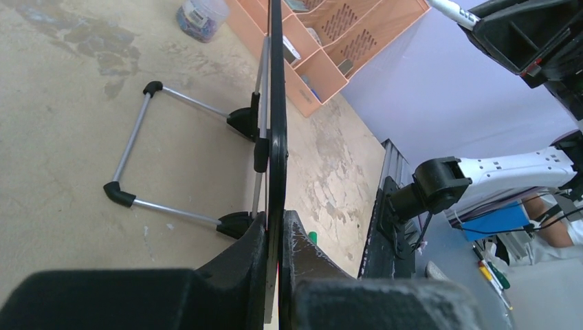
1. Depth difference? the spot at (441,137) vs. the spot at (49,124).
22.3 inches
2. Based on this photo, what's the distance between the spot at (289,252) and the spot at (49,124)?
9.7 inches
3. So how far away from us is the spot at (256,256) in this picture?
3.6 inches
